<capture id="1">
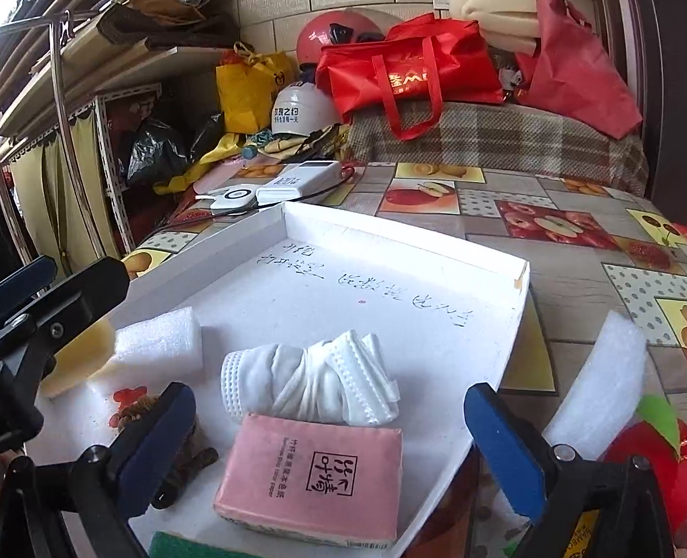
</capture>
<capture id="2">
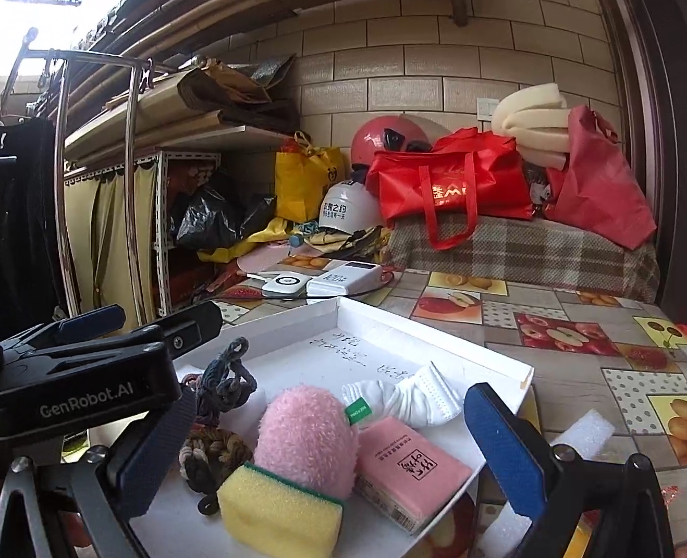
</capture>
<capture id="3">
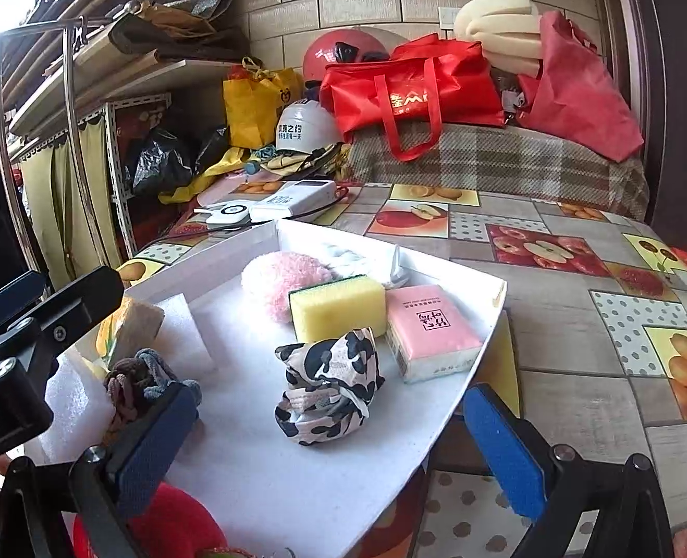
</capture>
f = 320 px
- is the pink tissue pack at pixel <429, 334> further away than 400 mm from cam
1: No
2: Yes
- 1: No
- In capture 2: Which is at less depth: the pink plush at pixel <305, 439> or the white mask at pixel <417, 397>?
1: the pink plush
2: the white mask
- 1: the pink plush
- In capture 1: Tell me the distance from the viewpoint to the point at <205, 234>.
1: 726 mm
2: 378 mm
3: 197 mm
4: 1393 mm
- 2: 378 mm
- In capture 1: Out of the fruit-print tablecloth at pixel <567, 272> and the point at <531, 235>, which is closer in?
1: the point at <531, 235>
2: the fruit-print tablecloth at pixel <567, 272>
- 2: the fruit-print tablecloth at pixel <567, 272>
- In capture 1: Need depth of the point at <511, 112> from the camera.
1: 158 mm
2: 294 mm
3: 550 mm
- 3: 550 mm
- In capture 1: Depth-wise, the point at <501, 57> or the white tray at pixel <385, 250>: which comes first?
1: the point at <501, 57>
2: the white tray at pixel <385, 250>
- 2: the white tray at pixel <385, 250>
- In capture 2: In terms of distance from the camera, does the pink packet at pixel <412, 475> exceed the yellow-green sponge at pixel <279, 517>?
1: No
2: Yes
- 2: Yes
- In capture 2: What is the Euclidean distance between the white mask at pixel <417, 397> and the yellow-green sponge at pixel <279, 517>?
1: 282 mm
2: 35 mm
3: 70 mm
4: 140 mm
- 4: 140 mm
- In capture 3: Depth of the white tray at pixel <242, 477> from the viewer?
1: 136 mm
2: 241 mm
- 1: 136 mm
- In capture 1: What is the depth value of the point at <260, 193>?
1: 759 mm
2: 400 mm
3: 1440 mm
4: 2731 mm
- 2: 400 mm
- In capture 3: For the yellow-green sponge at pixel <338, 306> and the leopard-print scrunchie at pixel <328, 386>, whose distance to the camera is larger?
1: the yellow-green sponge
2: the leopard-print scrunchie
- 1: the yellow-green sponge
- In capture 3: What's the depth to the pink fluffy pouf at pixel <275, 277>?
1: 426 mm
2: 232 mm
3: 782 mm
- 2: 232 mm
